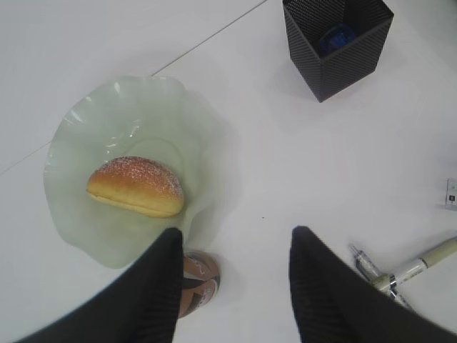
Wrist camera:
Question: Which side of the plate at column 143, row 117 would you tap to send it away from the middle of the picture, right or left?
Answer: right

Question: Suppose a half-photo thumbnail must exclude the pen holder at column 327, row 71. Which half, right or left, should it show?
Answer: left

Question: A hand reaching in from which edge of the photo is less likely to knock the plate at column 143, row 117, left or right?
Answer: right

